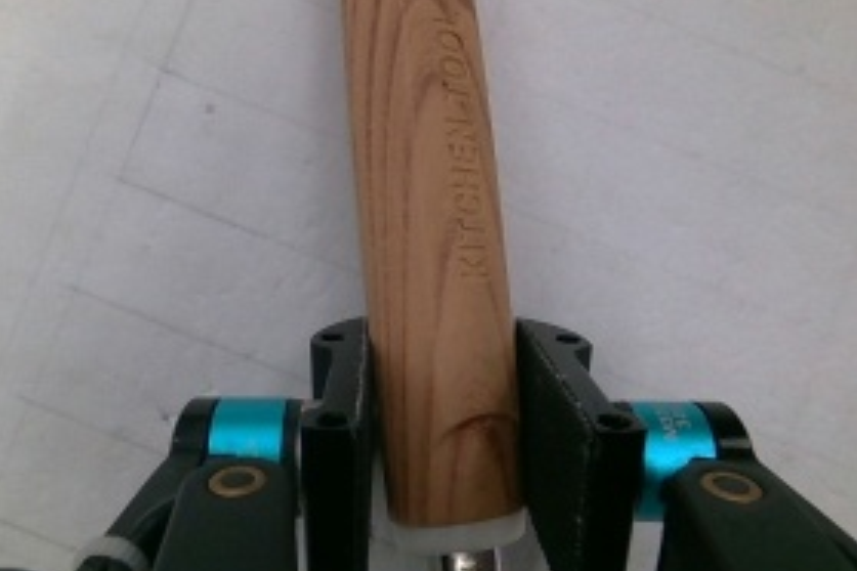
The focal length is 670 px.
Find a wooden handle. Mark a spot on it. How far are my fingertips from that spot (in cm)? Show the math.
Where the fingertips would meet: at (438, 391), depth ≈ 11.4 cm
Wooden handle: at (419, 108), depth ≈ 8.0 cm
Forward = object depth - fingertip depth = 8.0 - 11.4 = -3.4 cm
Right of the fingertips ≈ -0.5 cm
Down from the fingertips ≈ -3.6 cm
Straight-line distance = √(forward² + right² + down²) = √((-3.4)² + (-0.5)² + (-3.6)²) = 5.0 cm
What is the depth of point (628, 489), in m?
0.07
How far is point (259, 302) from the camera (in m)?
0.11
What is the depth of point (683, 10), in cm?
11.1
